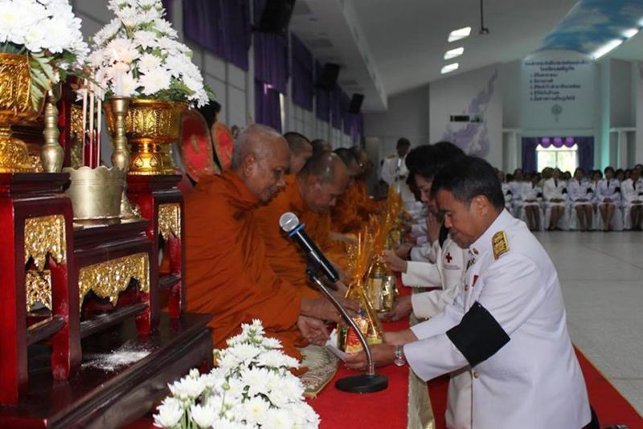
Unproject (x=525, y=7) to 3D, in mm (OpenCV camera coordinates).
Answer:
(3693, -3751, 12375)

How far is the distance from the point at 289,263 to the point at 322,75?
8640 millimetres

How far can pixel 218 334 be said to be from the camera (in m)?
2.02

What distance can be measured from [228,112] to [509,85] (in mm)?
16420

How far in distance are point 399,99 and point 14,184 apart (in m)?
20.3

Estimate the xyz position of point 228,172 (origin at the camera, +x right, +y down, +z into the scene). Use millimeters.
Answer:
(-321, -146, 2363)

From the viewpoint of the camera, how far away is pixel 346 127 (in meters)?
16.7

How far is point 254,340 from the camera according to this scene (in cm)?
105

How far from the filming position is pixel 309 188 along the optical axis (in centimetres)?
330

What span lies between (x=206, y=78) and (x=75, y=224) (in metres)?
4.60

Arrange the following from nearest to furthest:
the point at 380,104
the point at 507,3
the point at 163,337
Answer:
the point at 163,337 → the point at 507,3 → the point at 380,104

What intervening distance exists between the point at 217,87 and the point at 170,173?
14.7 ft

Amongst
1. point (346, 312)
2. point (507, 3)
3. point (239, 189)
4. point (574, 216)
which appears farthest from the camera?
point (574, 216)

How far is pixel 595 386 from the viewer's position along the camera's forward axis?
11.1 ft

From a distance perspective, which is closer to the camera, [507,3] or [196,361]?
[196,361]

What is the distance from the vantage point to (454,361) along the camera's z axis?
1913 millimetres

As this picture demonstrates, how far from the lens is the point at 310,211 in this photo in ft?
11.6

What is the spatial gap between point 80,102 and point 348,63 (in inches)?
407

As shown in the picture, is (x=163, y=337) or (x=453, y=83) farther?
(x=453, y=83)

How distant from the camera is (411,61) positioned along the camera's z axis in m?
15.0

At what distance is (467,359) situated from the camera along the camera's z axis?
186 centimetres

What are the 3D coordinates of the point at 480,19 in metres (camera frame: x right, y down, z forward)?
(2.91, -3.57, 12.51)
